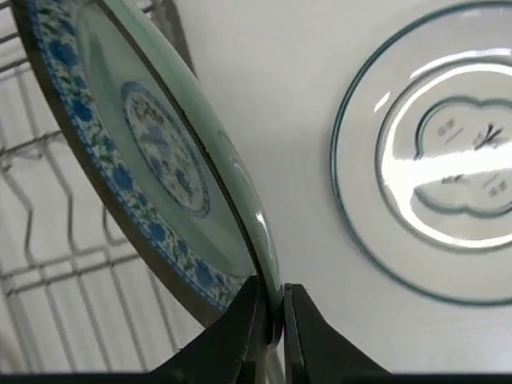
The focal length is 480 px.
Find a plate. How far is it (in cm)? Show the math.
Position in the image: (493, 135)
Edge pixels: (491, 0), (491, 304)
Apparent size = 304 − 0 = 304 px
Real size ≈ 20.9 cm
Depth = focal length × real size / apparent size = 480 × 20.9 / 304 = 33.0 cm
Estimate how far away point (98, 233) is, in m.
0.396
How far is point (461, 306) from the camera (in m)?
0.345
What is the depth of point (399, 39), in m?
0.335
